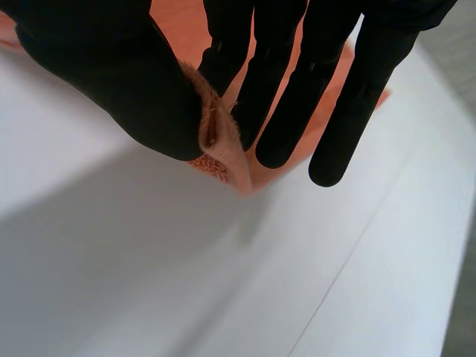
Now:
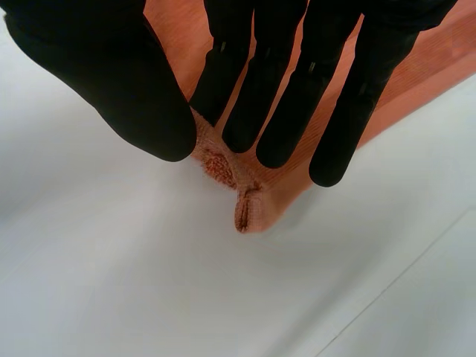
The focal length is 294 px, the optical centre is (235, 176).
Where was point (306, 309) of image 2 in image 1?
out of view
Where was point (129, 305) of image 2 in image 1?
out of view
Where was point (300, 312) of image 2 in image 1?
out of view
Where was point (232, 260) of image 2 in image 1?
out of view
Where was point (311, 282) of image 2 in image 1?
out of view
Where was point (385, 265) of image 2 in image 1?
out of view
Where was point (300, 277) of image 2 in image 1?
out of view
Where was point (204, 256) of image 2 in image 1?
out of view
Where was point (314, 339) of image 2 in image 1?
out of view
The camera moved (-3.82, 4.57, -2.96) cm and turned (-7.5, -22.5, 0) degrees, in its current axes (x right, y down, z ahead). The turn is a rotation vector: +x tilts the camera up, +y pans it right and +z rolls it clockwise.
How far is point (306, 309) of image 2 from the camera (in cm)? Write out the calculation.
In image 1: out of view, so can't triangulate
Depth ≈ 18.7 cm
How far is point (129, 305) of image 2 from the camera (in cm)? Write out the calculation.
In image 1: out of view, so can't triangulate
Depth ≈ 18.2 cm
